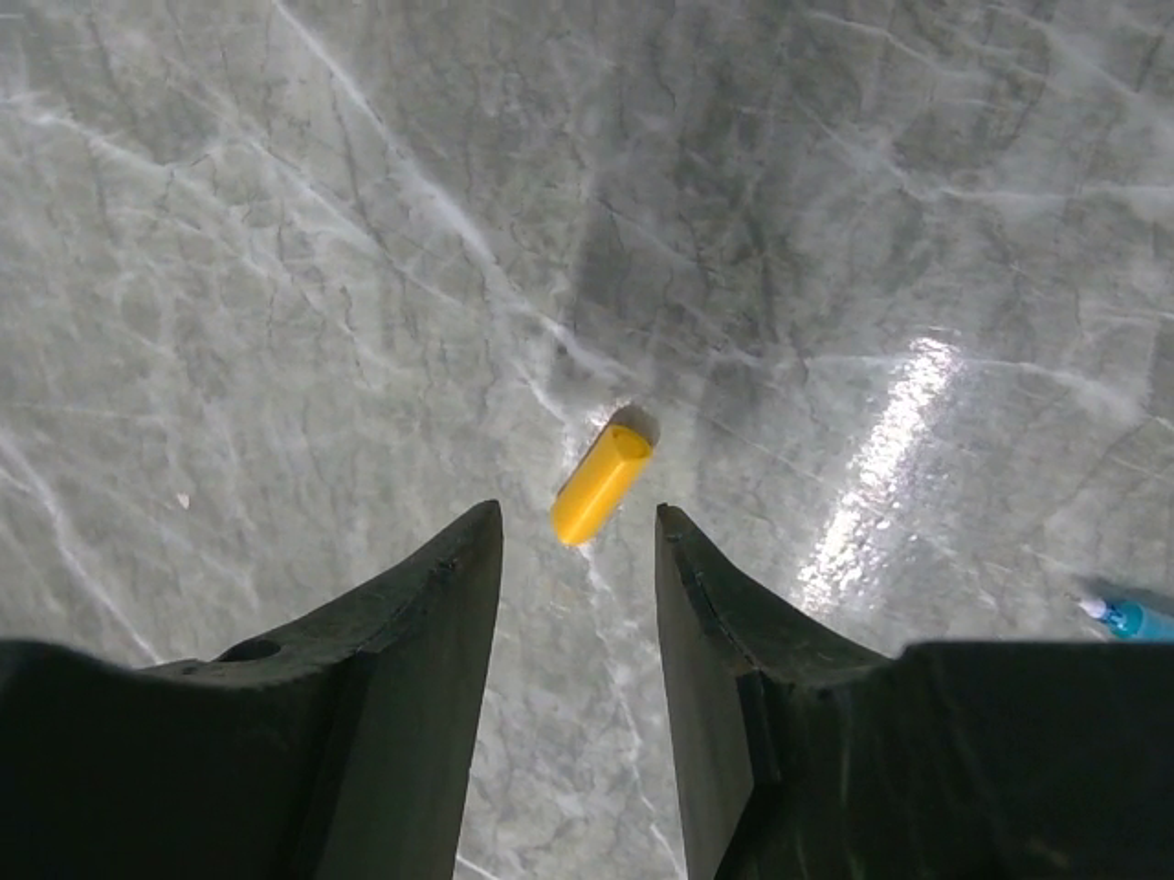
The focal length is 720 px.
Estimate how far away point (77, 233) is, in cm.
17.6
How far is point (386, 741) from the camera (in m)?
0.074
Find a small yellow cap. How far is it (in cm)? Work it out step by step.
Position in the image: (604, 484)
Edges: (560, 539), (635, 431)
Apparent size = sqrt((635 - 560)^2 + (539 - 431)^2) = 131 px
Real size ≈ 3.2 cm
Distance from the camera = focal length * real size / apparent size = 720 * 3.2 / 131 = 17.6 cm
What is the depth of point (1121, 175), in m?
0.122
